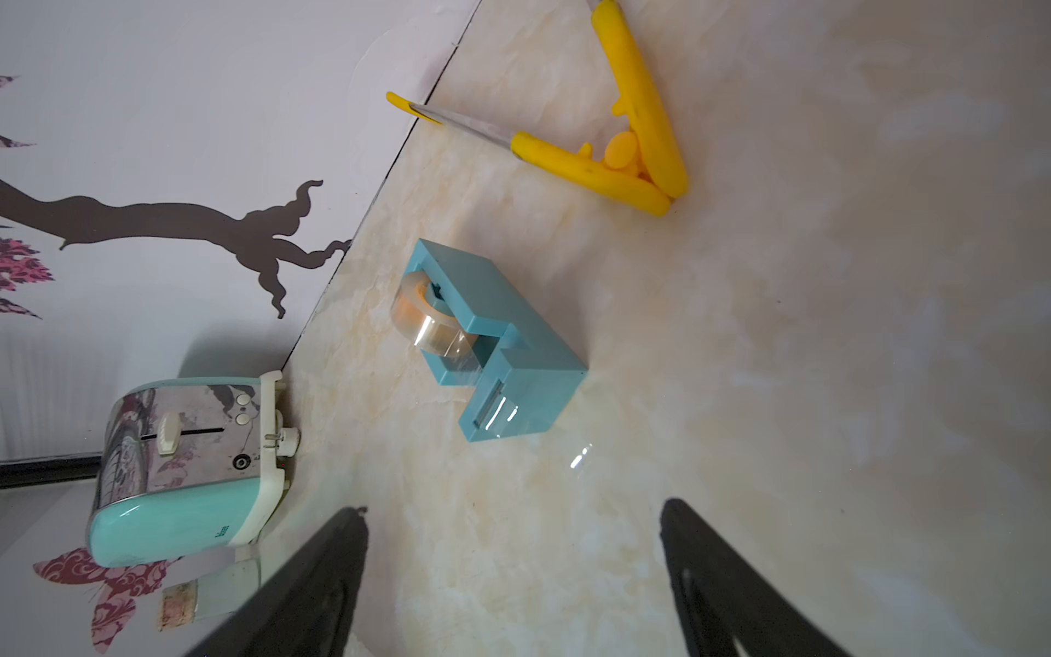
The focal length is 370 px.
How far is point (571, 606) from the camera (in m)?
0.188
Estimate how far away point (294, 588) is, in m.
0.068
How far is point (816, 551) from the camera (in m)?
0.124
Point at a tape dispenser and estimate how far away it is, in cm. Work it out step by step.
Pixel: (461, 313)
Edge pixels: (405, 269), (549, 427)
Span in pixels = √((549 - 405)² + (427 - 269)²) = 214 px
True span ≈ 11.9 cm
Distance = focal length · true span / span in pixels = 370 · 11.9 / 214 = 20.6 cm
